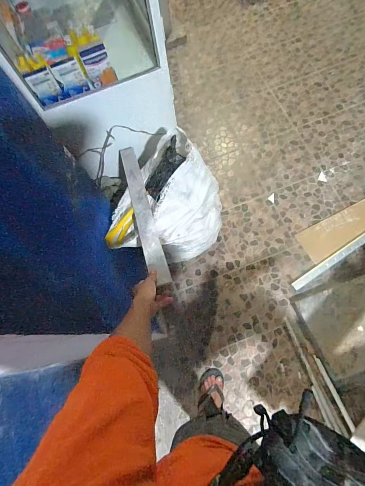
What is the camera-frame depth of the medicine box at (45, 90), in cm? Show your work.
Edge pixels: (34, 71), (55, 103)
Physical size across the line of sight ≈ 11.4 cm
Size in pixels = √((55 - 34)² + (103 - 71)²) = 38 px
Focal length ≈ 270 px
Depth = focal length × physical size / size in pixels = 270 × 11.4 / 38 = 81.0 cm
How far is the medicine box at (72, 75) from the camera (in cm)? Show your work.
Edge pixels: (61, 60), (79, 95)
Physical size across the line of sight ≈ 11.8 cm
Size in pixels = √((79 - 61)² + (95 - 60)²) = 39 px
Depth = focal length × physical size / size in pixels = 270 × 11.8 / 39 = 81.7 cm
